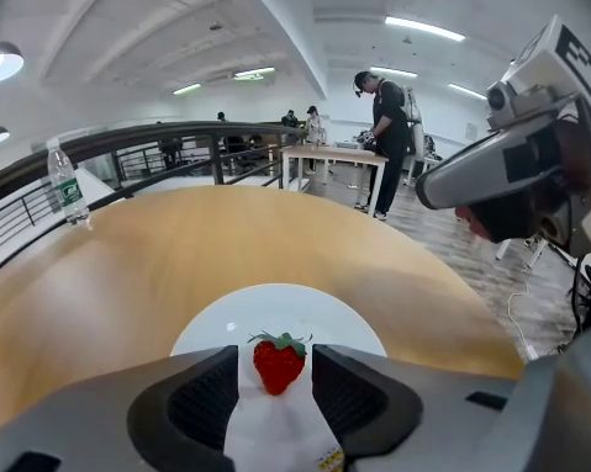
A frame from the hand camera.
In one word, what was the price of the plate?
Unknown.
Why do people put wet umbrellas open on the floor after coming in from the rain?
They leave them open so that they dry out faster.
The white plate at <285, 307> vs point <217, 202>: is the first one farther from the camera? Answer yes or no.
no
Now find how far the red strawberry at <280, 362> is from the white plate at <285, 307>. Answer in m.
0.060
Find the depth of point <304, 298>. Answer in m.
0.155
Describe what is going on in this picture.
A gripper is reaching over a round wooden table, with its two dark fingers on either side of a strawberry on a plate. A plastic bottle stands near the far left edge of the table. In the background, a few people are in a large white room, one of them standing at a table.
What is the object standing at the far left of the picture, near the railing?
It is a clear plastic bottle with a green label.
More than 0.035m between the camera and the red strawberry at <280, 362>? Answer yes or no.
yes
